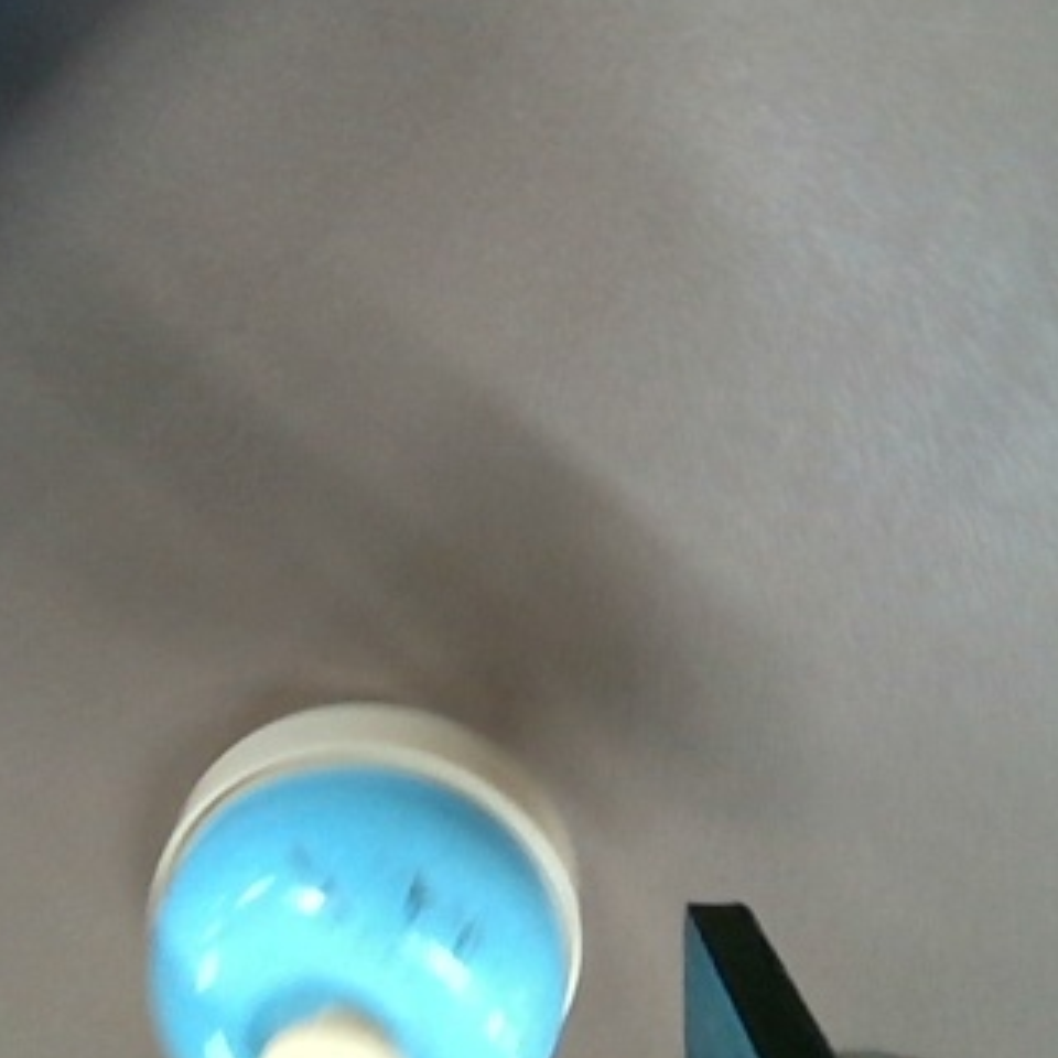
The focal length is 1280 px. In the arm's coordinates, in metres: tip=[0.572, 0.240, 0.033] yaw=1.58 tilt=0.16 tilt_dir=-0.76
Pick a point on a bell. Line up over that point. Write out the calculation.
Bell: at (368, 976)
Spot straight below the gripper: (307, 930)
Gap right in the picture ~ 0.009 m
Gap up in the picture ~ -0.004 m
Picture right, in the arm's axes = (cos(yaw), sin(yaw)) = (cos(1.58), sin(1.58)) = (-0.009, 1.000)
Picture up, in the arm's axes = (-sin(yaw), cos(yaw)) = (-1.000, -0.009)
Move = gap right * picture right + gap up * picture up = 0.009 * (-0.009, 1.000) + (-0.004) * (-1.000, -0.009) = (0.004, 0.009) m
Target = tip + move = (0.572, 0.240) + (0.004, 0.009) = (0.576, 0.249) m
Distance to move = sqrt(0.004**2 + 0.009**2) = 0.010 m
Lined up already (within 0.02 m)? 0.010 < 0.02, so yes
